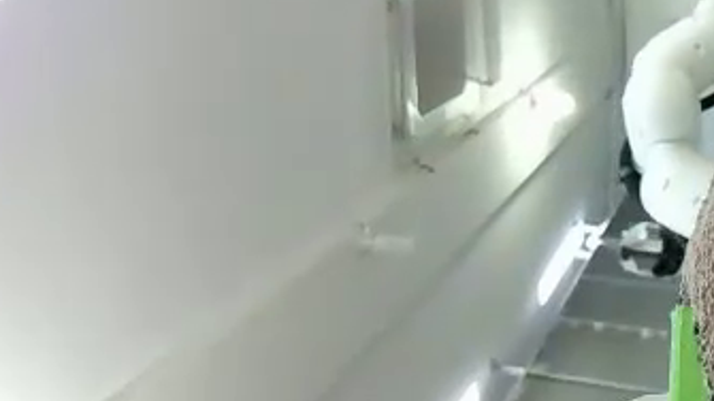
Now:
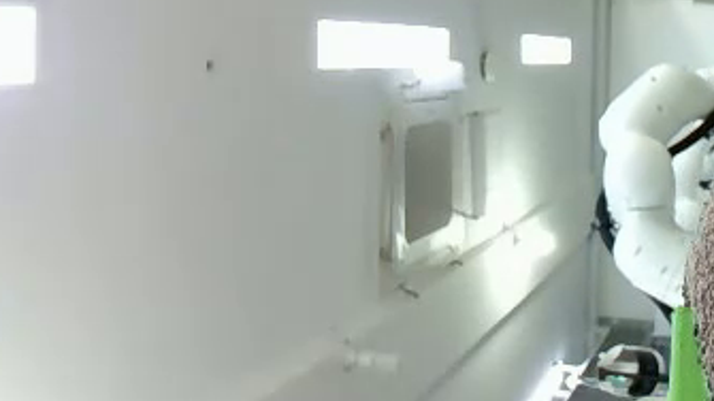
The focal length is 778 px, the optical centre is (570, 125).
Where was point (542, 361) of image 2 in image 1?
[562, 223]
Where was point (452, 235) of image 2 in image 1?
[467, 103]
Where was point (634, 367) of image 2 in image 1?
[658, 246]
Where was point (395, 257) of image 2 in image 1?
[408, 131]
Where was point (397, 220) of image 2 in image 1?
[409, 93]
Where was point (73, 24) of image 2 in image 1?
out of view
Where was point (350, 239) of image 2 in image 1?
[359, 118]
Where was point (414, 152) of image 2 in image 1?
[423, 20]
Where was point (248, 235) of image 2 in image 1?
[249, 126]
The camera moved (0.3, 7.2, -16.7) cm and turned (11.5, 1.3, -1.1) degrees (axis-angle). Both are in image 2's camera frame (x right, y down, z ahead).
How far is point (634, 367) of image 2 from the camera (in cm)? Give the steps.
In image 1: (658, 246)
Lens distortion: too large to triangulate
Depth by eye ≈ 261.3 cm
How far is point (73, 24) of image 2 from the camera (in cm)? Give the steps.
In image 1: out of view, so can't triangulate
Depth by eye ≈ 162.3 cm
